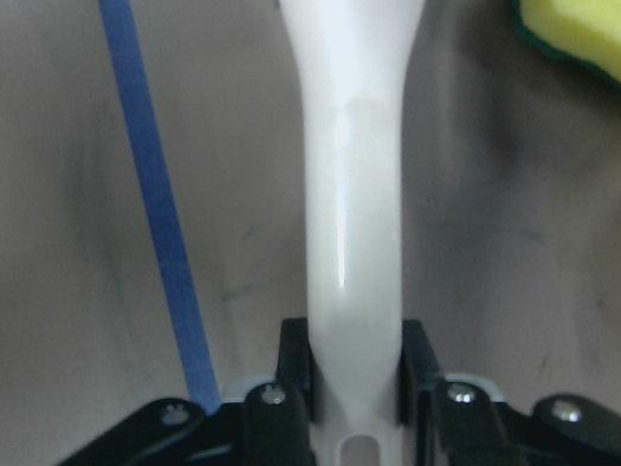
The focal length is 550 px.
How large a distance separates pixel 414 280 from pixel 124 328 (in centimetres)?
10.2

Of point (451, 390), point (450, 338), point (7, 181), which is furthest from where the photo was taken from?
point (450, 338)

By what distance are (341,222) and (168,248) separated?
0.079 meters

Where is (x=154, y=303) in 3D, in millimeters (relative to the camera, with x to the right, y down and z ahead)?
(-53, 24, 189)

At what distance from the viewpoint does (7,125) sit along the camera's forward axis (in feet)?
0.592

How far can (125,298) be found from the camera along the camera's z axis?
7.39 inches

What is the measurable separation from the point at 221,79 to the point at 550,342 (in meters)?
0.153

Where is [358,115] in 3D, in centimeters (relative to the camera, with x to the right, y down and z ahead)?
(1.2, -2.8, 13.1)

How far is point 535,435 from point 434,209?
104 millimetres

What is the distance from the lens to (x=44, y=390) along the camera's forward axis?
0.186 metres

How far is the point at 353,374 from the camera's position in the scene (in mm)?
138

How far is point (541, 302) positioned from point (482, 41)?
98mm

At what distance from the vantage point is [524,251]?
20.5 cm

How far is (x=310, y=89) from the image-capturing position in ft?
0.443

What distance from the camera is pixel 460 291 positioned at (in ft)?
0.664

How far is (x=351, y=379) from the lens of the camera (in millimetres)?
138

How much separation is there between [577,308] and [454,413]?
12.6 centimetres

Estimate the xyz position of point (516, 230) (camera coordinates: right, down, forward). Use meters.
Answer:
(0.076, -0.001, 0.204)

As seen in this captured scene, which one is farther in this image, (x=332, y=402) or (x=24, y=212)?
(x=24, y=212)

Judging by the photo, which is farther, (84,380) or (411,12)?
(84,380)

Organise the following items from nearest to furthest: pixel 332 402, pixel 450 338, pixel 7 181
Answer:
1. pixel 332 402
2. pixel 7 181
3. pixel 450 338

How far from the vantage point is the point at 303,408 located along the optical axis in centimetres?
10.8
